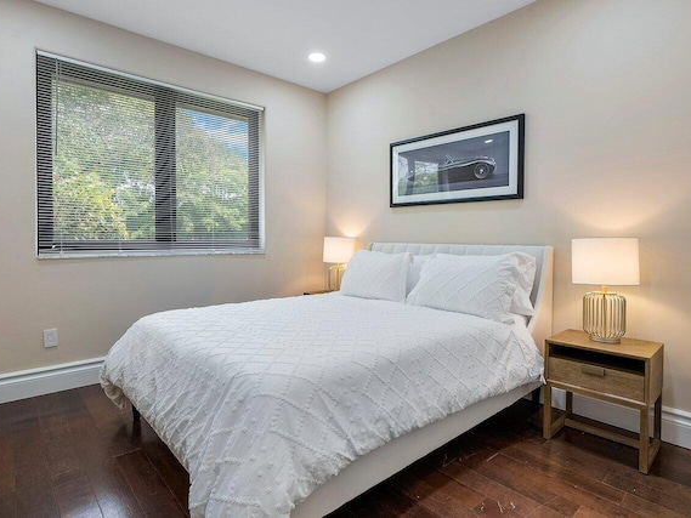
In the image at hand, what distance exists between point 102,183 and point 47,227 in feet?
1.55

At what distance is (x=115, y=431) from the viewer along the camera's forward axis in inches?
86.8

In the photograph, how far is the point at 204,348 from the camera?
1.64m

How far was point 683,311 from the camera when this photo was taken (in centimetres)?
219

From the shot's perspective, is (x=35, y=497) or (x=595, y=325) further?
(x=595, y=325)

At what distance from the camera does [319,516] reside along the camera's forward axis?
138 cm

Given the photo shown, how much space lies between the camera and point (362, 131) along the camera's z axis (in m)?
3.92

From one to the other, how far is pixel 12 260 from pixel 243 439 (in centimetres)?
235

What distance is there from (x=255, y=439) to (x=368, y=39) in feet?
9.84

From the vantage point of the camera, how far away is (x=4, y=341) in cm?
256

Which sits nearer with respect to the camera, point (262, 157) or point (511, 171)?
point (511, 171)

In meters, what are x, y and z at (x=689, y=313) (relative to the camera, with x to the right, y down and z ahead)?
(1.78, 0.28, 2.17)

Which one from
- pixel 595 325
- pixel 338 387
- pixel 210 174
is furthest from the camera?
pixel 210 174

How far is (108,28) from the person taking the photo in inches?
114

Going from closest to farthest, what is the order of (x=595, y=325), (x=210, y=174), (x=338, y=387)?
(x=338, y=387)
(x=595, y=325)
(x=210, y=174)

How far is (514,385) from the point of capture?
217cm

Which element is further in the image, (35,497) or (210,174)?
(210,174)

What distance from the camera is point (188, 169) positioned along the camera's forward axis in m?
3.39

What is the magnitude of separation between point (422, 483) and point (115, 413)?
1848mm

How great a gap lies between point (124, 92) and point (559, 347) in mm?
3449

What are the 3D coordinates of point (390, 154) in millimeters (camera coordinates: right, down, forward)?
(398, -933, 3637)

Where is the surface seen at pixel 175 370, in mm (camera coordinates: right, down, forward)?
(-706, 463, 1658)

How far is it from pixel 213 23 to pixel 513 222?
2.57 meters
